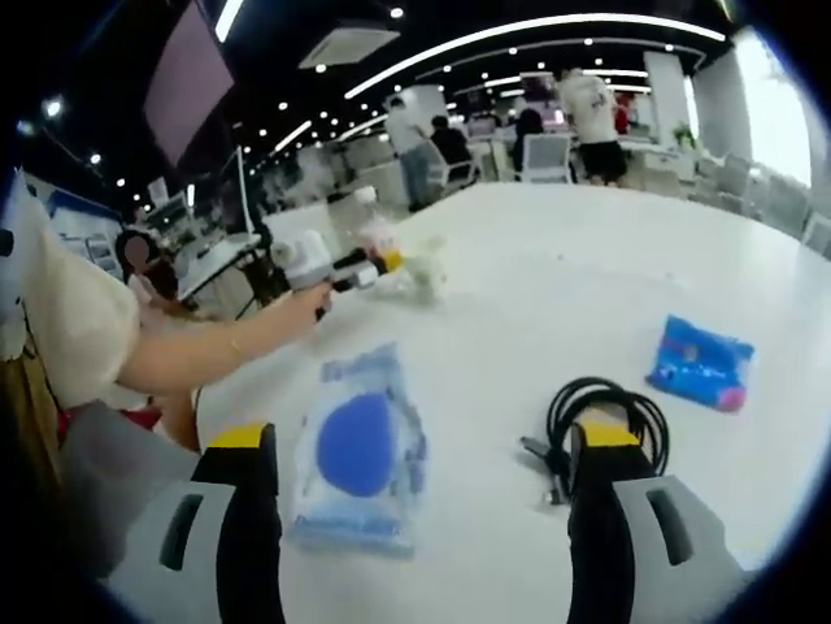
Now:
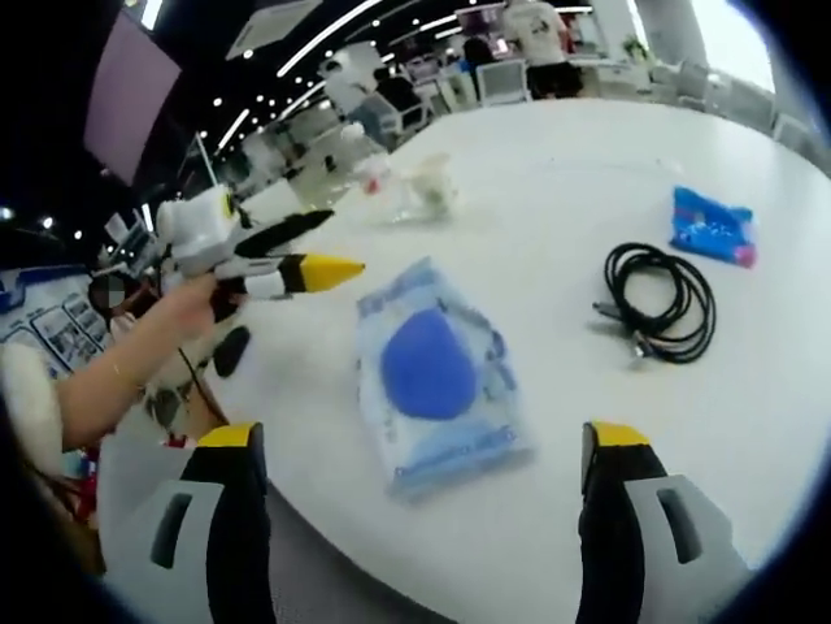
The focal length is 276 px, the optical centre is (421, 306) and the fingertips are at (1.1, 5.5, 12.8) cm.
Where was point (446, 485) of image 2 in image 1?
[331, 546]
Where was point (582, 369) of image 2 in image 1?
[488, 495]
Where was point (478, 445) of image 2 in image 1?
[366, 526]
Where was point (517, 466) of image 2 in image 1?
[392, 556]
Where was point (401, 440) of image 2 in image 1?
[312, 496]
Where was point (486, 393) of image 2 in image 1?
[392, 487]
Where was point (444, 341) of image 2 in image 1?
[378, 427]
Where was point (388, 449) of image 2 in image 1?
[300, 499]
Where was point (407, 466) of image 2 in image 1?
[307, 517]
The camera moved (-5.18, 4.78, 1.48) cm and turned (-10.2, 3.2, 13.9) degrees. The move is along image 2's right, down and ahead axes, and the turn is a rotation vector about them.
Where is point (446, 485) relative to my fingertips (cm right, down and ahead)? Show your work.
Same point in image 1: (331, 546)
Lens distortion: too large to triangulate
Depth by eye: about 16.5 cm
Right of the camera: about 1.8 cm
Down from the camera: about 12.6 cm
Offset = (right, down, depth) - fingertips = (1.8, 12.6, 16.5) - (1.1, 5.5, 12.8) = (0.7, 7.1, 3.7) cm
Between the fingers? no
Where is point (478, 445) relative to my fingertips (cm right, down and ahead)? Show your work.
Same point in image 1: (366, 526)
Lens distortion: too large to triangulate
Depth by eye: about 16.7 cm
Right of the camera: about 3.9 cm
Down from the camera: about 9.3 cm
Offset = (right, down, depth) - fingertips = (3.9, 9.3, 16.7) - (1.1, 5.5, 12.8) = (2.8, 3.8, 3.9) cm
Between the fingers? no
